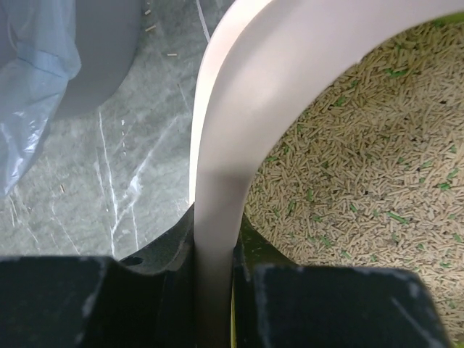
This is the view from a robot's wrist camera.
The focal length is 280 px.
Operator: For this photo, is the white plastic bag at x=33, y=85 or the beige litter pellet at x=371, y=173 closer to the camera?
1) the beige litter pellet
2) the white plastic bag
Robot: 2
